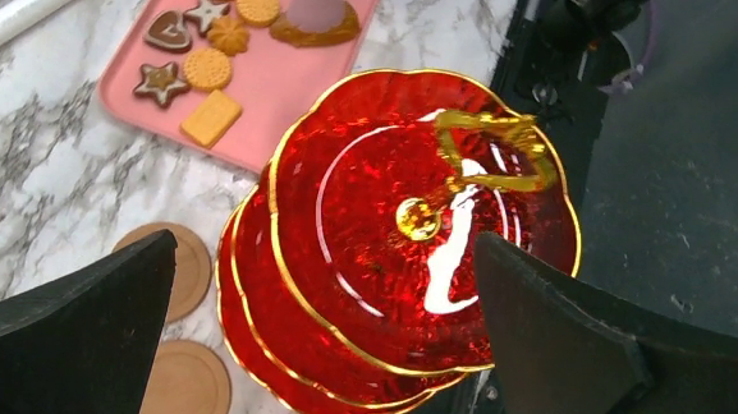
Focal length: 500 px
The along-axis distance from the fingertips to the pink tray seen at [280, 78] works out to 13.4 in.
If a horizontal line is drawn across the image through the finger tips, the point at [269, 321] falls below it.
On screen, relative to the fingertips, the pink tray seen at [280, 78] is higher.
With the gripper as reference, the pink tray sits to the left.
